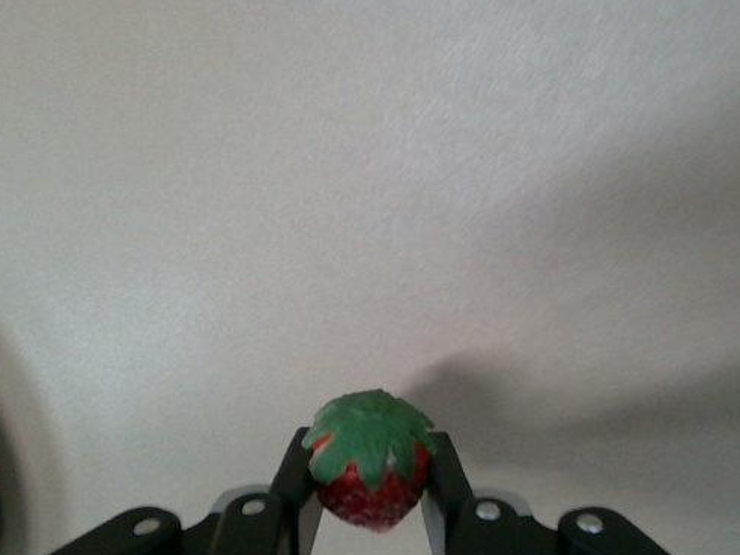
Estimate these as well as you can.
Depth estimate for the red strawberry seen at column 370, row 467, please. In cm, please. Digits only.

13.6

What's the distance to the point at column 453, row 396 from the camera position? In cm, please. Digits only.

17.8

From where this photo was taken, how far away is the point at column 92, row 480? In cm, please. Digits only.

27.4

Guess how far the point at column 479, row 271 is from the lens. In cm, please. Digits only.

16.4

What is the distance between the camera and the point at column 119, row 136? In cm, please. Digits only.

21.8

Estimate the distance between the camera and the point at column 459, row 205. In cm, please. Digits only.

16.3

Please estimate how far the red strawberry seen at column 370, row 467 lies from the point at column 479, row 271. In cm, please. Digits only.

6.2

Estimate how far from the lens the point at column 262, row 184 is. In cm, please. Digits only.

19.3

